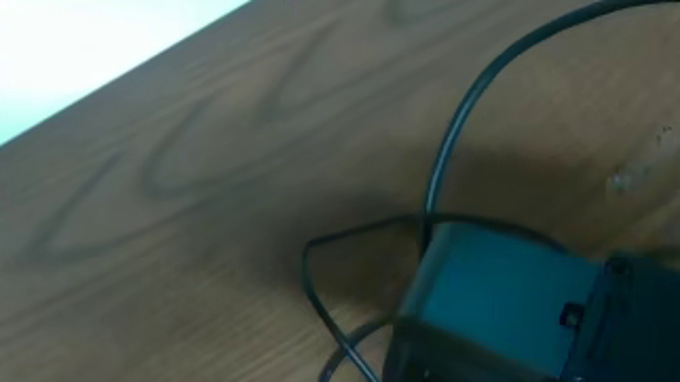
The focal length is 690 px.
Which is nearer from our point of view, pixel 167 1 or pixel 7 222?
pixel 7 222

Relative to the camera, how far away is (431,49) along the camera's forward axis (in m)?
0.553

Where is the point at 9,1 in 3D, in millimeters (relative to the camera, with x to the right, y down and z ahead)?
(-216, -124, 439)

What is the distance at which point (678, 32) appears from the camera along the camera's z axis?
0.556 metres

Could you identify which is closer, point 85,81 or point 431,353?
point 431,353

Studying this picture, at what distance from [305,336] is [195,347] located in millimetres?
71

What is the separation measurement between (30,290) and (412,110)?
302mm

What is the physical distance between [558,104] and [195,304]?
0.986 ft

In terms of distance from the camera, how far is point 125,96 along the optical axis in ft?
1.752

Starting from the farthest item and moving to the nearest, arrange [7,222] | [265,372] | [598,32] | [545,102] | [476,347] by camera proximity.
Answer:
1. [598,32]
2. [545,102]
3. [7,222]
4. [265,372]
5. [476,347]

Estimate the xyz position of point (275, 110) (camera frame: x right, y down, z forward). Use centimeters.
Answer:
(-5.0, -6.0, 52.4)

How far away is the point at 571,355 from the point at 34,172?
43.1 cm

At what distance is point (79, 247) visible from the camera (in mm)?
466

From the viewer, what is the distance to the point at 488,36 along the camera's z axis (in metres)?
0.558

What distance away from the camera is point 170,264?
459 mm

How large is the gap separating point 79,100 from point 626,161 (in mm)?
410

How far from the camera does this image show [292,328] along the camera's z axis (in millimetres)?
435

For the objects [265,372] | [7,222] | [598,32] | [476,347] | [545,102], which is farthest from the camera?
[598,32]

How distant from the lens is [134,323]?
0.437 m

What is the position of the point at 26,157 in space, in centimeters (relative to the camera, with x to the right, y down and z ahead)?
(-23.9, -2.6, 50.6)

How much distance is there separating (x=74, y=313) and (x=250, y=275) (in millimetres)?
120

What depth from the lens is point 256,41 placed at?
0.560m

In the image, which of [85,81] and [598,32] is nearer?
[85,81]
